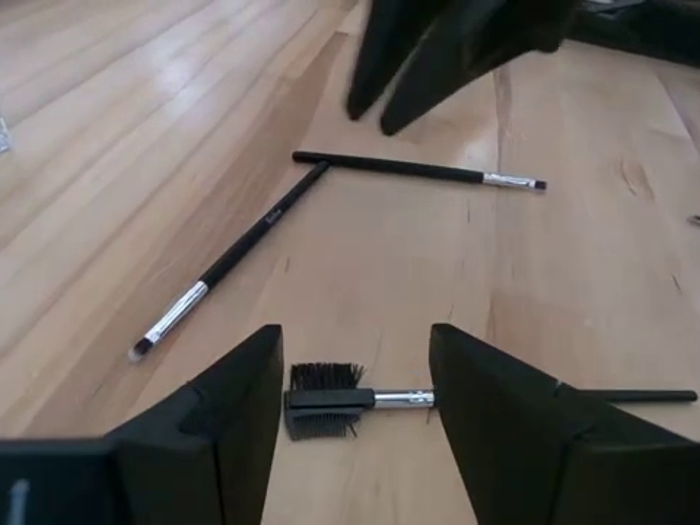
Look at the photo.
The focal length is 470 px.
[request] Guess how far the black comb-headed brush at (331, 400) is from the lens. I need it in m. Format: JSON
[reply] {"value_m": 0.157}
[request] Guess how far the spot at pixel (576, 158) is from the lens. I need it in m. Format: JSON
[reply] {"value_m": 0.307}
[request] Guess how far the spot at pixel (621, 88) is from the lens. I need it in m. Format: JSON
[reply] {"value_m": 0.404}
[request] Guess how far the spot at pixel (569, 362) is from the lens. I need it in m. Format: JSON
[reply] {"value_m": 0.190}
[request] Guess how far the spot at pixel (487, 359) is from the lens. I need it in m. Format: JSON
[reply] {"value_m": 0.086}
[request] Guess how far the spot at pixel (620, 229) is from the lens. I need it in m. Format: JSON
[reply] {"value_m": 0.260}
